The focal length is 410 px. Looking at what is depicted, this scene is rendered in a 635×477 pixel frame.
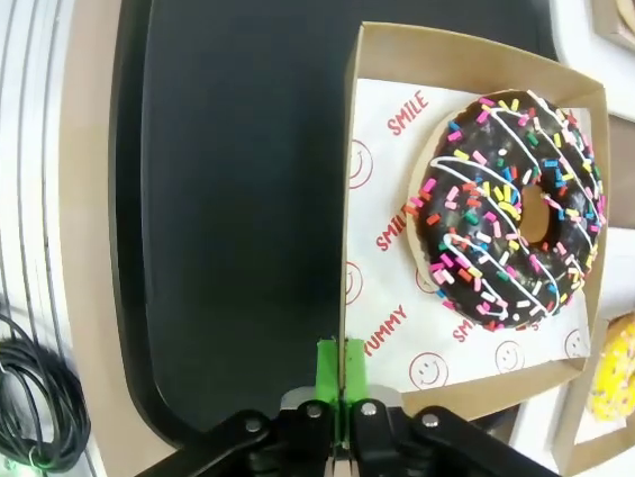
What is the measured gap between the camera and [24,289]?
347 mm

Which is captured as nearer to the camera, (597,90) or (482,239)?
(482,239)

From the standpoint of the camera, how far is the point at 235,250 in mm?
220

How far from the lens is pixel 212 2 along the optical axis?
0.197 m

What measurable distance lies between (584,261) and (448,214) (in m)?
0.069

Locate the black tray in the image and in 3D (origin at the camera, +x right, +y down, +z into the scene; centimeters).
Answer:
[236,187], at (-4.4, -2.8, 21.5)

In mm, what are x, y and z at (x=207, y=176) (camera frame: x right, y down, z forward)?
(-60, -34, 212)

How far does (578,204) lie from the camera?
13.8 centimetres

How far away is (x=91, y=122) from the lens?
0.648ft

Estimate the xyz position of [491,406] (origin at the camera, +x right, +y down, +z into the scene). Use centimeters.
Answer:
(7.7, 7.5, 15.9)

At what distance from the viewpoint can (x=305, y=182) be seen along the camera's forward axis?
0.219 meters

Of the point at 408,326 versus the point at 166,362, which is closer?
the point at 408,326

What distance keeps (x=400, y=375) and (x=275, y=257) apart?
0.097 m

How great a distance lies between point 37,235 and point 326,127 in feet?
1.049

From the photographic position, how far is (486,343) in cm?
16.8

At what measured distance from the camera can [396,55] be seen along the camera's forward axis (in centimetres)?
13.7

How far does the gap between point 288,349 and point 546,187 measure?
0.164m

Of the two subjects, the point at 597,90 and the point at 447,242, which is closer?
the point at 447,242
